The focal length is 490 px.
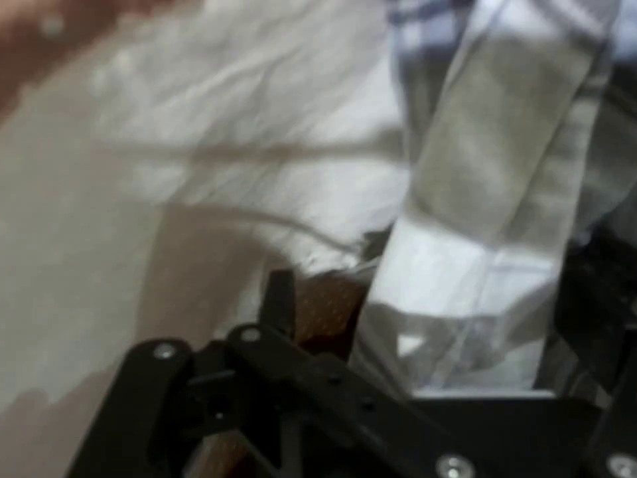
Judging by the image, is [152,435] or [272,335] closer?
[152,435]

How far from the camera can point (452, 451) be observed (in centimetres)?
7.0

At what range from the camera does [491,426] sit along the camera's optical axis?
0.285 feet

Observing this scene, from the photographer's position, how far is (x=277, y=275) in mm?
153

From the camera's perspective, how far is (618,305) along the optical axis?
0.129m

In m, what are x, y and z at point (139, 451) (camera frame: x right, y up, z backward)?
(-0.029, -0.035, -0.081)

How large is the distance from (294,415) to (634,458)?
0.056 m

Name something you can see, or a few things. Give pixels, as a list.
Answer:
- dotted fabric bag [36,218]

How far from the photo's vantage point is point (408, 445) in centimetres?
7.2

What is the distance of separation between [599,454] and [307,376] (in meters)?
0.049

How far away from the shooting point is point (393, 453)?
0.234ft

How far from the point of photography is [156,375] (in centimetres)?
10.1

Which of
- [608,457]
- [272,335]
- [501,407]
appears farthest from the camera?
[272,335]

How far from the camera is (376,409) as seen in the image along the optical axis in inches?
3.28

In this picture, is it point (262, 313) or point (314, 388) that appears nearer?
point (314, 388)

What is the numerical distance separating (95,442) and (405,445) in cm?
5.2

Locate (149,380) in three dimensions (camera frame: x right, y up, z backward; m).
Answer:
(-0.034, -0.029, -0.099)
